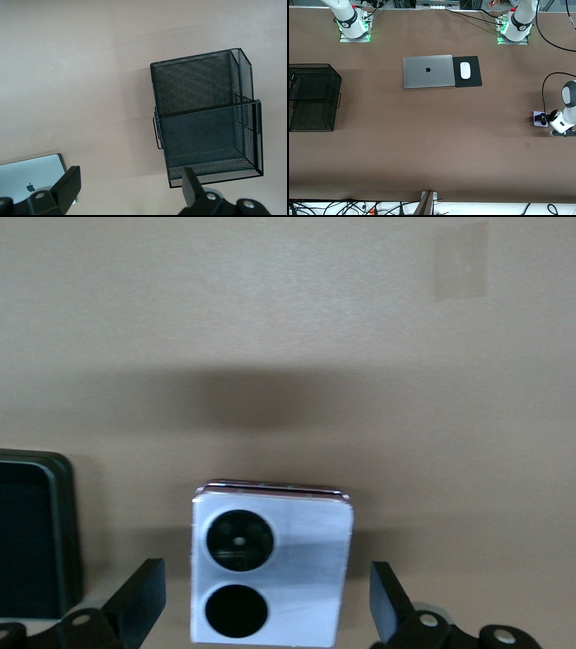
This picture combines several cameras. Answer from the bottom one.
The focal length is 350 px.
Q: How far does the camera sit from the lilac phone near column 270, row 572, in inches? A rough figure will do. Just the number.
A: 7
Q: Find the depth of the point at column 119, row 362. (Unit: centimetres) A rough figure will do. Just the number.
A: 15
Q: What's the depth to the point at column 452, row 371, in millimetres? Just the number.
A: 161
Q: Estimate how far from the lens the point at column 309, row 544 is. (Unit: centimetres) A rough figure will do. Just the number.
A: 16
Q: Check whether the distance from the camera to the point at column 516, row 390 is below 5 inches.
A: No.
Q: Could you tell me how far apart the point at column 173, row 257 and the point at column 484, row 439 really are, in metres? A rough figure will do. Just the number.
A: 0.16
